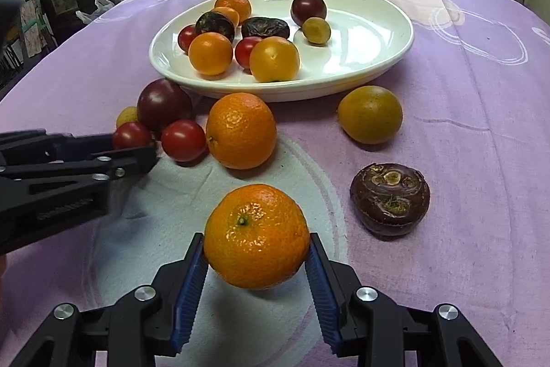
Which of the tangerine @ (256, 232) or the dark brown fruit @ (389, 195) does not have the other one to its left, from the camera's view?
the tangerine
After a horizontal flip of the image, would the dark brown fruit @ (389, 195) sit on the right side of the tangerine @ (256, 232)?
no
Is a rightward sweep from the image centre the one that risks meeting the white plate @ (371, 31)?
yes
